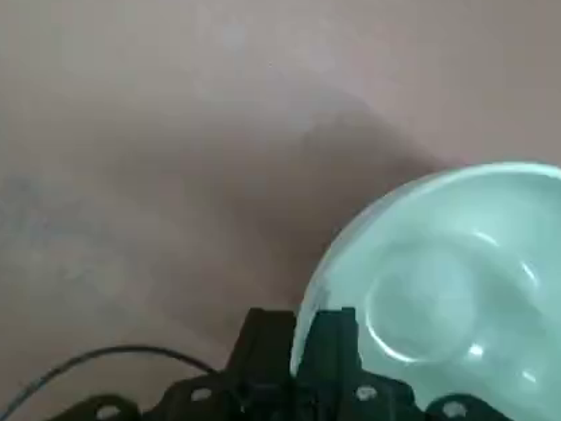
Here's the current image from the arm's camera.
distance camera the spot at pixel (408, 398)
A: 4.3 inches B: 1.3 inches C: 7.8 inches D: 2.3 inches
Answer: A
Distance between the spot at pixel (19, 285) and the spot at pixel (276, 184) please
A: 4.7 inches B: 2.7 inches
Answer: A
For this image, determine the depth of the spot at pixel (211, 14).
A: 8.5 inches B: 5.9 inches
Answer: A
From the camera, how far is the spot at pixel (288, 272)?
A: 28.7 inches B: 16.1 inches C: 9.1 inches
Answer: C
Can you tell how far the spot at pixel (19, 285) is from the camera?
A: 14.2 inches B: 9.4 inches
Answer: B
